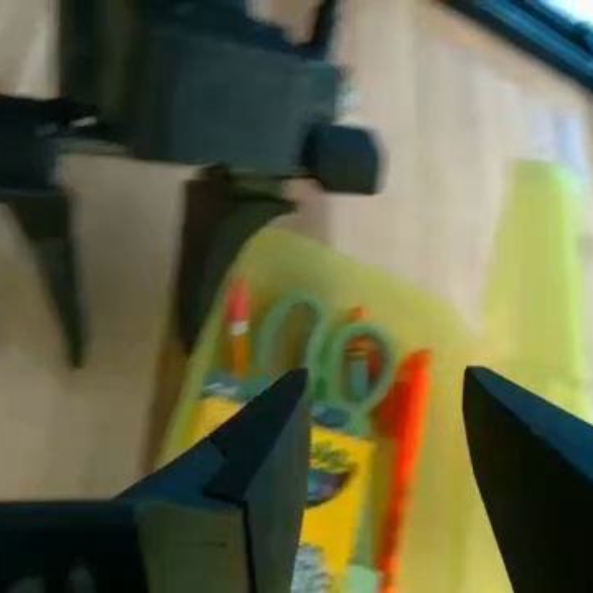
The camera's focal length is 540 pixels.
Q1. How far forward until the jaws are level with the raised lid seen at <541, 313>? Round it.
A1. 0.27 m

Q2. Does the end effector have to travel left to line up with the raised lid seen at <541, 313>?
A2. no

